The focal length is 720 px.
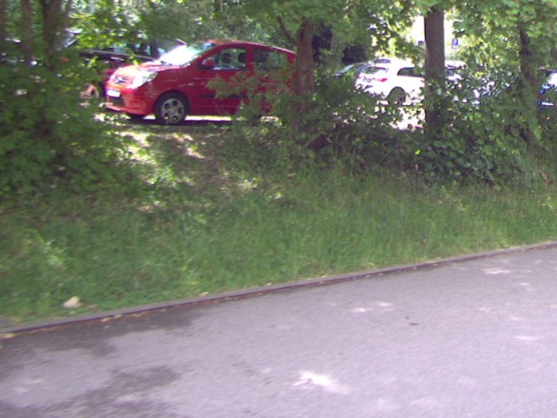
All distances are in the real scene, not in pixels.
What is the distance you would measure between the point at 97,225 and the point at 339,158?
2.99m

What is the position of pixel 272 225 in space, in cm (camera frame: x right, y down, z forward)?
(-4, 14, 696)

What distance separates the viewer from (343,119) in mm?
10567

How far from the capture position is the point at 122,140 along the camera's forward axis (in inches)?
356

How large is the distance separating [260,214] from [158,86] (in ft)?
16.4

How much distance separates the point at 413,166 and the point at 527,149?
1.99 m

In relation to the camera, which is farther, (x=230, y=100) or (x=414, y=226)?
(x=230, y=100)

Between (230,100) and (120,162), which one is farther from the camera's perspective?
(230,100)

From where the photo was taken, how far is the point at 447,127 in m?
10.7

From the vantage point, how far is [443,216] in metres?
7.84

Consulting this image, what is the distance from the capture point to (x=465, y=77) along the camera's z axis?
10.4 m

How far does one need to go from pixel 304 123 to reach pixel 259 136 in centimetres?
70

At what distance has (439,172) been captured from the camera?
1041 cm

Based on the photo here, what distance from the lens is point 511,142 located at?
35.9ft

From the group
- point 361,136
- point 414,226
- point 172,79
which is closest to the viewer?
point 414,226

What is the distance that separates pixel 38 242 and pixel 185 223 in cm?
123

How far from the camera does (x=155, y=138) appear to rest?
10.3 m

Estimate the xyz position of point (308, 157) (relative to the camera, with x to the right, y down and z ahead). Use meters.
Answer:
(0.43, -0.68, 10.11)

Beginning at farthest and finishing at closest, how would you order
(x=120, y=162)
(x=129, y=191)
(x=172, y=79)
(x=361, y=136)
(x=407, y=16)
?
1. (x=172, y=79)
2. (x=361, y=136)
3. (x=120, y=162)
4. (x=129, y=191)
5. (x=407, y=16)

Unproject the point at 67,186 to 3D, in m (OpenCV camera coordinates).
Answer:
(-2.19, -0.26, 8.25)

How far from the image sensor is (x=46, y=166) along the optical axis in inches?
318

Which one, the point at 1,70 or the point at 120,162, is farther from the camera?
the point at 120,162

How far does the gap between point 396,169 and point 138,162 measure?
3.45m
